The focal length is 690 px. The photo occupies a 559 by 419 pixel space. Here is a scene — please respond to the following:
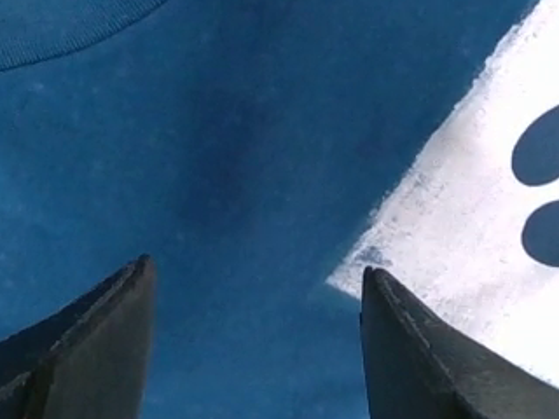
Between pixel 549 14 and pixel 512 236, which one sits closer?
pixel 549 14

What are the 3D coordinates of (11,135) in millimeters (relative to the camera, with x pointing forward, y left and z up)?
(174, 68, 19)

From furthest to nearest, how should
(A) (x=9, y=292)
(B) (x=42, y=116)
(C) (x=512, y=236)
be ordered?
1. (C) (x=512, y=236)
2. (A) (x=9, y=292)
3. (B) (x=42, y=116)

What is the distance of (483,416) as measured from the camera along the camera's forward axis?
0.071 meters

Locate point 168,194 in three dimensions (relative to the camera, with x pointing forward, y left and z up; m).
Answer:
(0.193, 0.031, 0.004)

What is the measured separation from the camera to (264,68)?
18.1 centimetres

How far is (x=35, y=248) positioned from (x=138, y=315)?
71 mm

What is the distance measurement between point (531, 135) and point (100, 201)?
0.422ft

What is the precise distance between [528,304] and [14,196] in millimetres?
174

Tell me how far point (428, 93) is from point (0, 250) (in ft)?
0.417

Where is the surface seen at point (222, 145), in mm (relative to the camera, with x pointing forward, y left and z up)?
(189, 16, 18)

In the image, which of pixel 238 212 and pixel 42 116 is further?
pixel 238 212

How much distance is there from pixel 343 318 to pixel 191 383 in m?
0.055

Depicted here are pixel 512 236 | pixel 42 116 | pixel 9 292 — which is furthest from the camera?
pixel 512 236

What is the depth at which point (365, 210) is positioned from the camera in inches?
8.20

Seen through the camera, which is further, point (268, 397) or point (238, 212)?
point (268, 397)

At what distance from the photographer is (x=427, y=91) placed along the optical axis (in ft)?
0.630

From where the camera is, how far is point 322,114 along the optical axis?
0.623ft

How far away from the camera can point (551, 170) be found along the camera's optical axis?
0.702 ft

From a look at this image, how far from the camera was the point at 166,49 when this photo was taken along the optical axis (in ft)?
0.568

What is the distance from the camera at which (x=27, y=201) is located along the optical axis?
0.184 m

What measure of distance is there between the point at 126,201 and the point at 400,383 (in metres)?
0.111

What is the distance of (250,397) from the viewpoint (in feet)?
0.785
